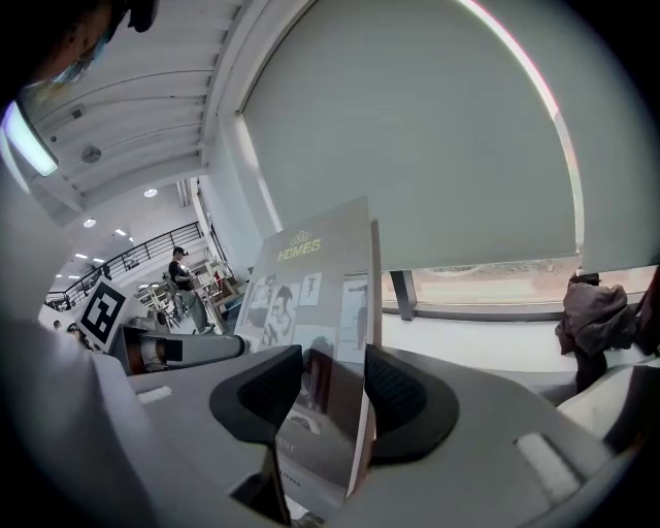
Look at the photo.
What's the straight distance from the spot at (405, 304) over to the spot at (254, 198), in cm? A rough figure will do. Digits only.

143

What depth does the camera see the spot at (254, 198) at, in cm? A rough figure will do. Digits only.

123

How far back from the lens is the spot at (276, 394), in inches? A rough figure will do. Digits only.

3

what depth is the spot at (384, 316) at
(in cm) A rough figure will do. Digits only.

102

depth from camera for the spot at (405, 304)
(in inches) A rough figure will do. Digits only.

33

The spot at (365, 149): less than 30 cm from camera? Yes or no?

No

